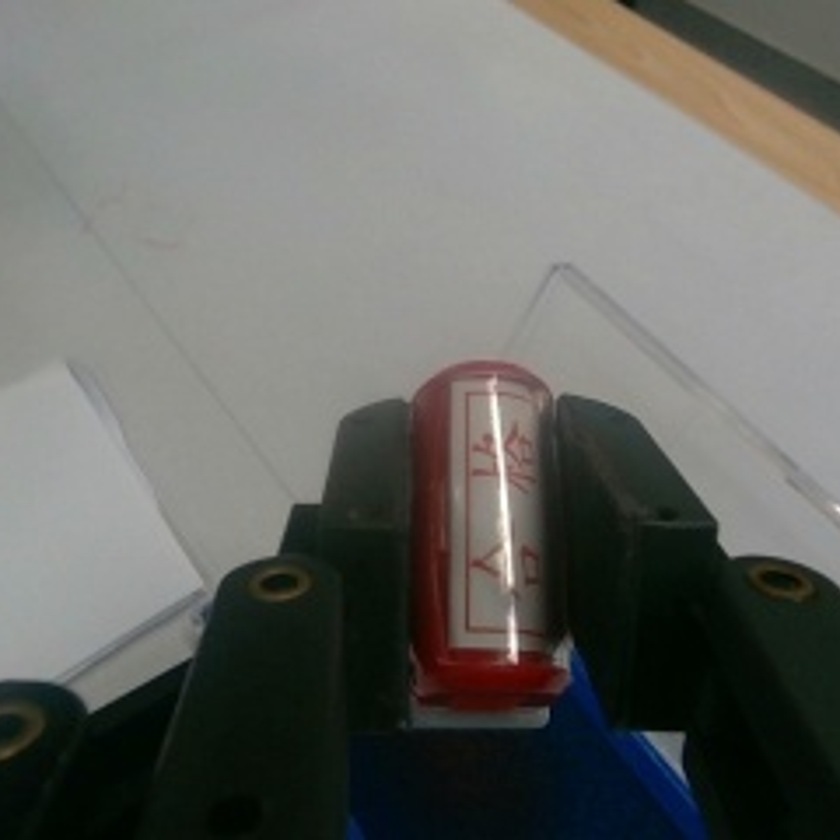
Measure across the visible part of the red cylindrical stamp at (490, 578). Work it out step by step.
Real size ≈ 4.5 cm
Edge pixels: (490, 362), (490, 708)
Apparent size = 708 - 362 = 346 px
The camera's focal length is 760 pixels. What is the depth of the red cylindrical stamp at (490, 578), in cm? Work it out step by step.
Depth = focal length * real size / apparent size = 760 * 4.5 / 346 = 9.9 cm
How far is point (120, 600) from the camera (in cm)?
22.8
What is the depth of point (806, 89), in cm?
145.5
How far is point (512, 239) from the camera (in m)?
0.340
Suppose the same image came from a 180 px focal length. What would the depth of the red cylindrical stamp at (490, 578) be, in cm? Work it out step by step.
Depth = focal length * real size / apparent size = 180 * 4.5 / 346 = 2.3 cm
